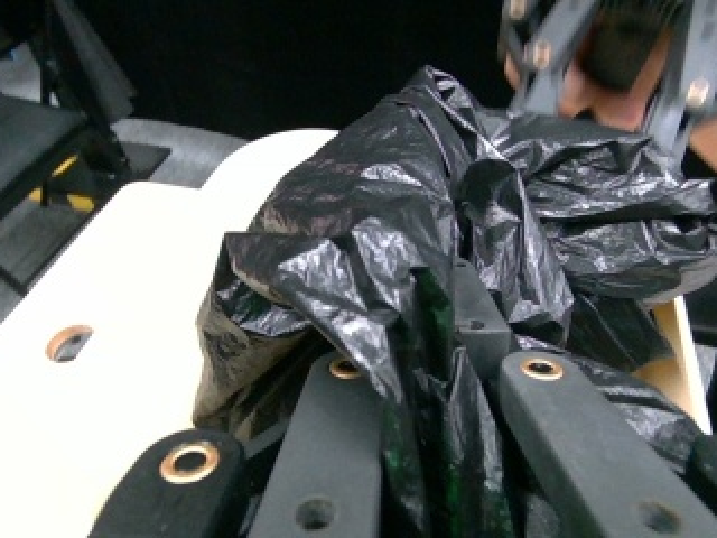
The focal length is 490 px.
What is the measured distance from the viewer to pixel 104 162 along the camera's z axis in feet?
5.373

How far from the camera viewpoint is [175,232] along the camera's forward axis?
606mm

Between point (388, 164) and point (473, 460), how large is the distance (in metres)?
0.055

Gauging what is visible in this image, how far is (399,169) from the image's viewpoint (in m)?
0.094

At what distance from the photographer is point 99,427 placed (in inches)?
17.39

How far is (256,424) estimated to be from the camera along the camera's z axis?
0.328ft

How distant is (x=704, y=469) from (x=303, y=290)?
57mm

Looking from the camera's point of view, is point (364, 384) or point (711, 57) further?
point (711, 57)

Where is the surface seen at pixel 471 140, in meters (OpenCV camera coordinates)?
(0.028, -0.032, 0.120)

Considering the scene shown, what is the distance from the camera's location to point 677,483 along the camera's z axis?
0.051 meters

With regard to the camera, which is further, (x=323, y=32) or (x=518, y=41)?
(x=323, y=32)

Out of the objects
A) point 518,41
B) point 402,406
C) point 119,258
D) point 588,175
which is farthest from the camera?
point 119,258

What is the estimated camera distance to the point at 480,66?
1.200 m

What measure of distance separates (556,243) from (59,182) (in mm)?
1870

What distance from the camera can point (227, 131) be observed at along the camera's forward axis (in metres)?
1.643

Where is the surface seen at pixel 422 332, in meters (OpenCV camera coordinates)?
(0.010, 0.010, 0.075)

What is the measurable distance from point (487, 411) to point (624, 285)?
71 mm
